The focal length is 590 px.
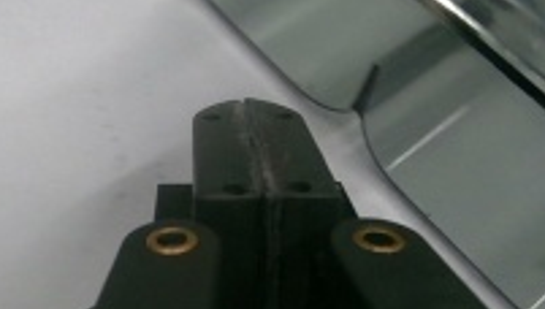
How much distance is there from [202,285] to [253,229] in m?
0.019

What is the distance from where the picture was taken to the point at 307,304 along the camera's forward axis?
0.283 feet

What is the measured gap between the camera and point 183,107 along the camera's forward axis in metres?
0.131

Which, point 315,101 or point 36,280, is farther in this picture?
point 315,101

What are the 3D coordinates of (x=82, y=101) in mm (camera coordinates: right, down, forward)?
(-42, -12, 128)

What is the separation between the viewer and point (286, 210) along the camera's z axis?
85 millimetres

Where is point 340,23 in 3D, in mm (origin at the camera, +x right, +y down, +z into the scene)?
(16, -32, 147)

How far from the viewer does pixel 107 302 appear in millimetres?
63

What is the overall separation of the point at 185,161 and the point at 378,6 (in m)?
0.065

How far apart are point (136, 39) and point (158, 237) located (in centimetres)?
7.3

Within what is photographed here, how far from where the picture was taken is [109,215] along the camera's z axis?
11.6cm

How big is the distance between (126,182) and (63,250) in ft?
0.062

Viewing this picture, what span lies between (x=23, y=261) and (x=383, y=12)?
0.104 metres

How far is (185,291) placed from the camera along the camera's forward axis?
0.066 meters

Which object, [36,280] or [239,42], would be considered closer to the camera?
[36,280]

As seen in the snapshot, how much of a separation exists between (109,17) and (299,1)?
4.7 cm

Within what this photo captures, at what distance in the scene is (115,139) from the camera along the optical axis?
0.125 meters

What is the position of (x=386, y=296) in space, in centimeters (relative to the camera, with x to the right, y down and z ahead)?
(1.3, 1.6, 6.8)

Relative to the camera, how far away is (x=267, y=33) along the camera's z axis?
14.2cm

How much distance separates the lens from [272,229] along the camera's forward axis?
0.277 feet
